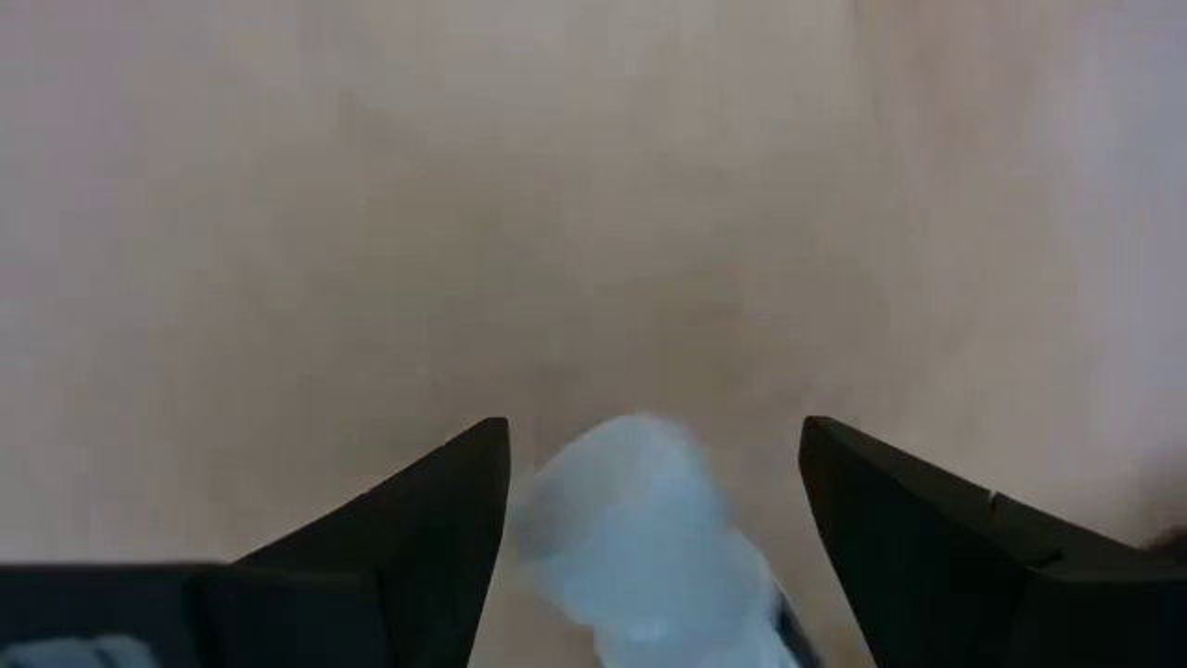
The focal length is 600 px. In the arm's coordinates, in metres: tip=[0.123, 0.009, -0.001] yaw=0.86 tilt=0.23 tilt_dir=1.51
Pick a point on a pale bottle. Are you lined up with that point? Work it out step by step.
Pale bottle: at (638, 529)
Where the gripper would land: (630, 408)
Gap right in the image ≈ 0.002 m
Gap up in the image ≈ -0.027 m
Image right, in the arm's axes = (cos(yaw), sin(yaw)) = (cos(0.86), sin(0.86)) = (0.652, 0.758)
Image up, in the arm's axes = (-sin(yaw), cos(yaw)) = (-0.758, 0.652)
Move = gap right × image right + gap up × image up = 0.002 × (0.652, 0.758) + (-0.027) × (-0.758, 0.652) = (0.022, -0.016) m
Target = tip + move = (0.123, 0.009) + (0.022, -0.016) = (0.145, -0.007) m
Distance to move = √(0.022² + (-0.016)²) = 0.027 m
Lined up (within 0.02 m)? 0.027 ≥ 0.02, so no
